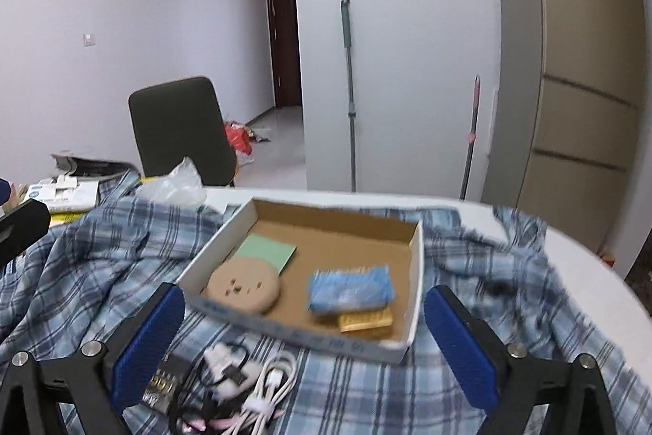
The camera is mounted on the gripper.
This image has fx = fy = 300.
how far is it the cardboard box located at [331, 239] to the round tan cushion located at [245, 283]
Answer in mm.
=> 137mm.
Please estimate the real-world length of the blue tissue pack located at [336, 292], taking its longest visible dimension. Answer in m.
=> 0.081m.
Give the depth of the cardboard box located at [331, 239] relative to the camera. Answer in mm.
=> 397mm.
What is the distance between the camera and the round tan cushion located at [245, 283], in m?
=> 0.313m.
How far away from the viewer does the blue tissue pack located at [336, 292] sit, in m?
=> 0.265m.
